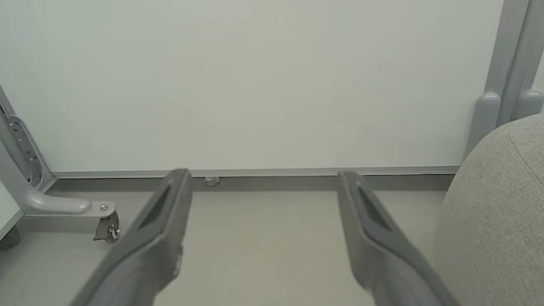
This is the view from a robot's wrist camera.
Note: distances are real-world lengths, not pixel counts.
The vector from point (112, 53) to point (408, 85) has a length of 51 centimeters.
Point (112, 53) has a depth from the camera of 62 centimeters.
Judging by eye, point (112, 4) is 57 centimeters from the camera.
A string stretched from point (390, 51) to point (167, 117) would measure 41 centimeters.
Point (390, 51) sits 58 centimeters from the camera.
